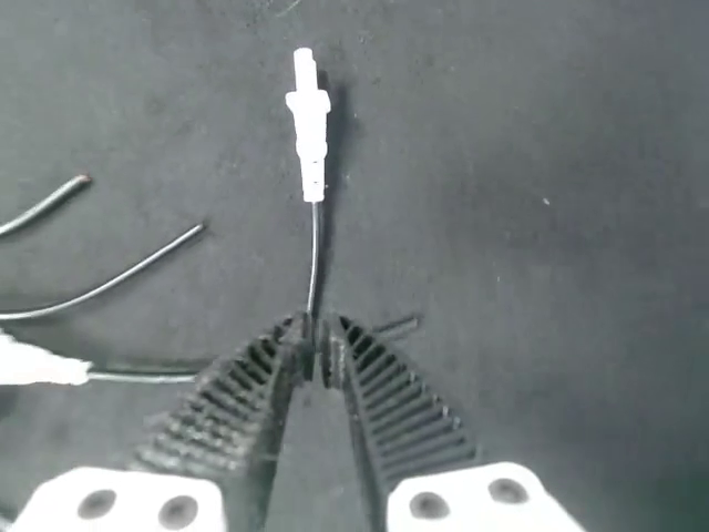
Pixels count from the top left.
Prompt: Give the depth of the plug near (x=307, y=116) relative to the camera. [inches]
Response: 7

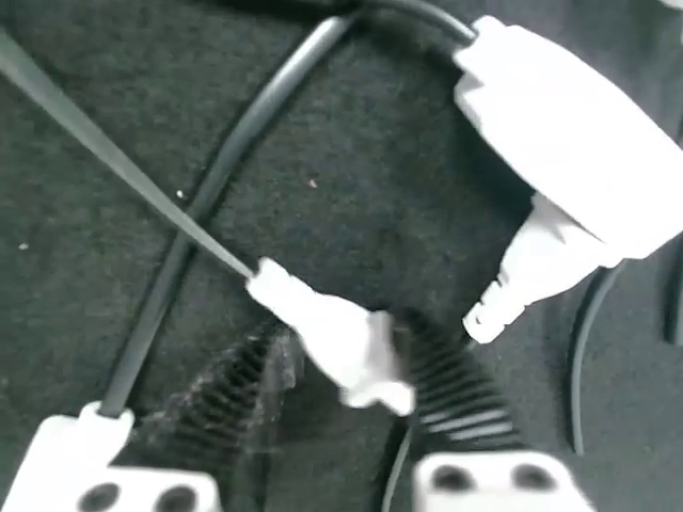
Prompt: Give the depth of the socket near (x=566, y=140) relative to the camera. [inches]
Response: 4

